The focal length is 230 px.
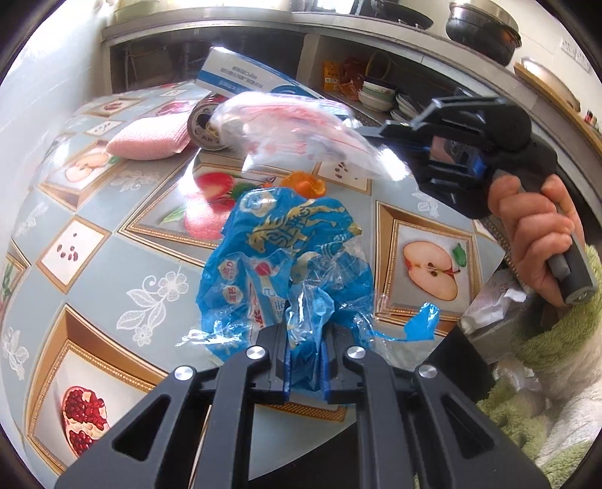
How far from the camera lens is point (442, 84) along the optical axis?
716mm

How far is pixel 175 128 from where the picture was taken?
199 millimetres

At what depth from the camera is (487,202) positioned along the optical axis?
5.88 inches

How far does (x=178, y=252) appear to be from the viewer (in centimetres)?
14.6

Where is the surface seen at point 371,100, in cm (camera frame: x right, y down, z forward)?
(29.7, -64.7, 79.3)

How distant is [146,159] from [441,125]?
282 mm

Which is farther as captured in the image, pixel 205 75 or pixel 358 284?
pixel 205 75

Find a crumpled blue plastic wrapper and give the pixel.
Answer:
(290, 256)

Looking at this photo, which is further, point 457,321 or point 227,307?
point 457,321

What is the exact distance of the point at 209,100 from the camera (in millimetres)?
185

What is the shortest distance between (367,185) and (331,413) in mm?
218

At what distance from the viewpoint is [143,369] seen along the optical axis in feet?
0.31

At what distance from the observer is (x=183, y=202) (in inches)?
6.89

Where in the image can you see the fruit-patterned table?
(87, 286)

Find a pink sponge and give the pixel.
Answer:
[149, 139]

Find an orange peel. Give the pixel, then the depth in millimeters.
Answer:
(303, 182), 180 millimeters

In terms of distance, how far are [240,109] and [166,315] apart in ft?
0.41

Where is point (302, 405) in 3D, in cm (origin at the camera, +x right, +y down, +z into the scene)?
(0.1, 8.2, 10.5)

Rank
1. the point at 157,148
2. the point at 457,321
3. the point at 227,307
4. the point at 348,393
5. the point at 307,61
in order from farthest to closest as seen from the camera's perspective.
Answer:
the point at 307,61
the point at 157,148
the point at 457,321
the point at 227,307
the point at 348,393

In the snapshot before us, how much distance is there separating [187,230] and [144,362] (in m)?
0.10

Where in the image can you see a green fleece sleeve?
(553,339)

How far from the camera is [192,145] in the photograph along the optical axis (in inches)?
9.14
